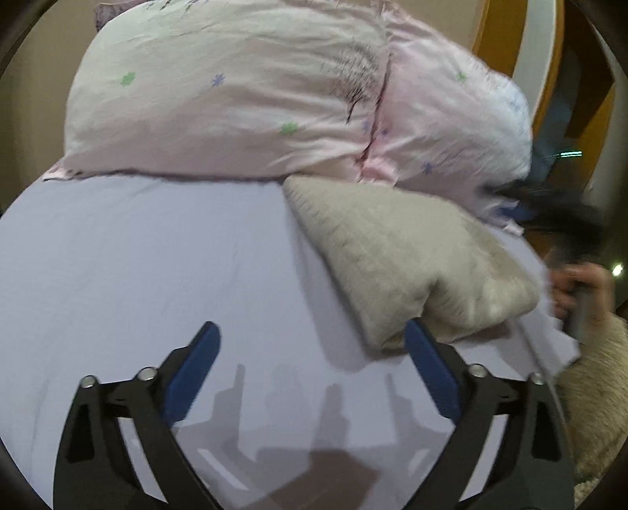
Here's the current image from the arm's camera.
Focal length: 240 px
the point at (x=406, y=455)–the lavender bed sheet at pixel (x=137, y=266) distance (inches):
10
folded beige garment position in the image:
(x=408, y=259)
